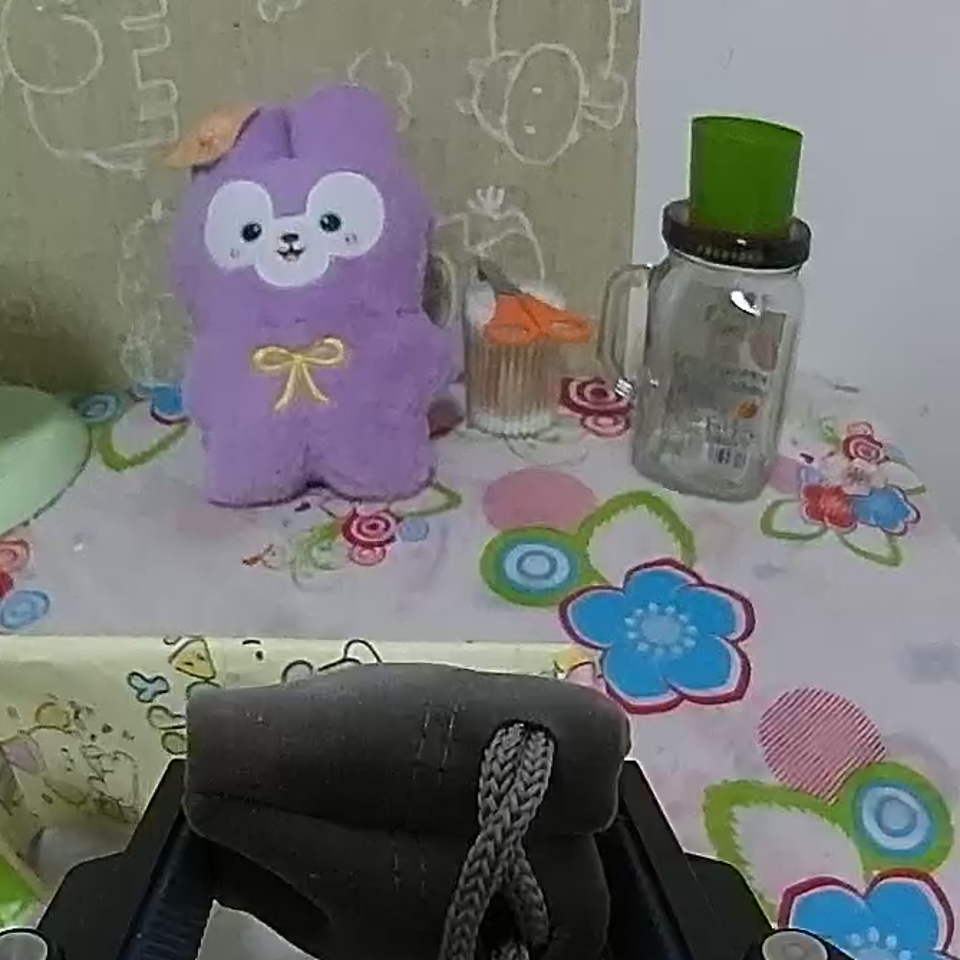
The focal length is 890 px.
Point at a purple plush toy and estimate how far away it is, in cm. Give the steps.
Pixel: (317, 368)
Edges: (187, 309), (423, 287)
Size in the image = sqrt((423 - 187)^2 + (309 - 287)^2) = 237 px
Physical size: about 12.0 cm
Depth = focal length * physical size / size in the image = 890 * 12.0 / 237 = 45.1 cm
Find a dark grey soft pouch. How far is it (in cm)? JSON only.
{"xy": [340, 782], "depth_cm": 9.0}
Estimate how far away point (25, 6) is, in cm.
41.1
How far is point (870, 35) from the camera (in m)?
0.397
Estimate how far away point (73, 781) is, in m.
0.263
